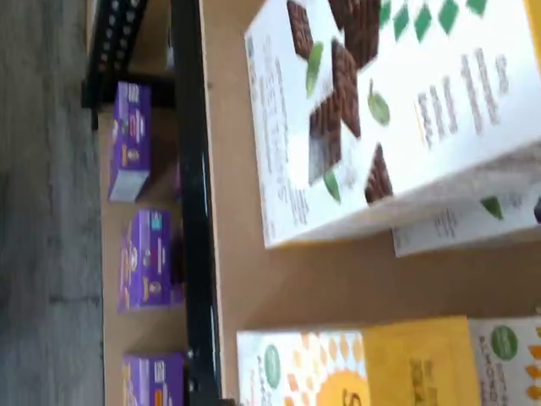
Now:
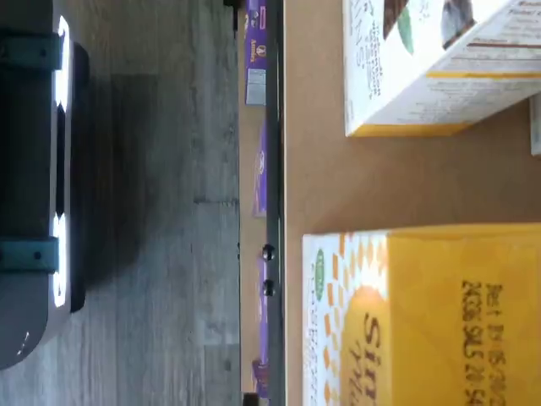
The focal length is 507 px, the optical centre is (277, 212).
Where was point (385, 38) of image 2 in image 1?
[311, 186]
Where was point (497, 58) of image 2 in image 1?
[396, 209]
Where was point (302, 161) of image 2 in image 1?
[233, 271]
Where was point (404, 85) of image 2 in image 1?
[331, 221]
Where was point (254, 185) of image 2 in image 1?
[118, 281]
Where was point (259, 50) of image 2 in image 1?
[130, 154]
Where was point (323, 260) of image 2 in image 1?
[277, 354]
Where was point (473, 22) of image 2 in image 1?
[392, 194]
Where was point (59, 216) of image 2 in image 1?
out of view
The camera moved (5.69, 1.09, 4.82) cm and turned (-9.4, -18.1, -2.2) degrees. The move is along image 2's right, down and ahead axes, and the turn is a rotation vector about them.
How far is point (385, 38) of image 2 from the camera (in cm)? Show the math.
Same point in image 1: (311, 186)
Lens distortion: small
Without the rotation = (311, 186) rotated by (9.4, 18.1, 2.2) degrees = (487, 100)
Disparity in x = 487 - 385 = 102 px
Pixels from centre = 487 - 277 = 210 px
Depth = (focal length * move right - pixels from centre * move ahead) / disparity = (507 * 5.69 - 210 * 4.82) / 102 = (2884.83 - 1012.2) / 102 = 1872.63 / 102 = 18.4 cm
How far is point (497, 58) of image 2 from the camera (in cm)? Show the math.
Same point in image 1: (396, 209)
Lens distortion: small
Without the rotation = (396, 209) rotated by (9.4, 18.1, 2.2) degrees = (591, 127)
Disparity in x = 591 - 497 = 94 px
Pixels from centre = 591 - 277 = 314 px
Depth = (focal length * move right - pixels from centre * move ahead) / disparity = (507 * 5.69 - 314 * 4.82) / 94 = (2884.83 - 1513.48) / 94 = 1371.35 / 94 = 14.6 cm
